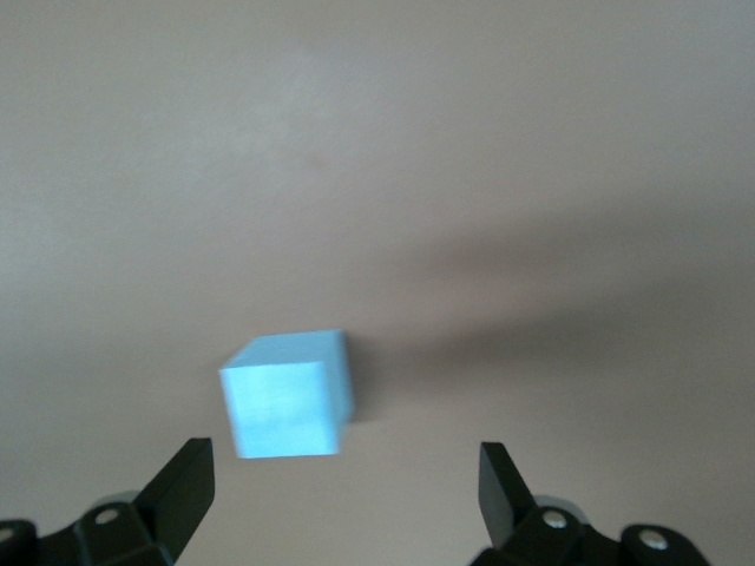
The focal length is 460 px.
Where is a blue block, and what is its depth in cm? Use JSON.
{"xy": [287, 383], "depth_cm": 26.2}
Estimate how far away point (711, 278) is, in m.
0.287
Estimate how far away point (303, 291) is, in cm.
31.3
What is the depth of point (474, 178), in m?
0.286
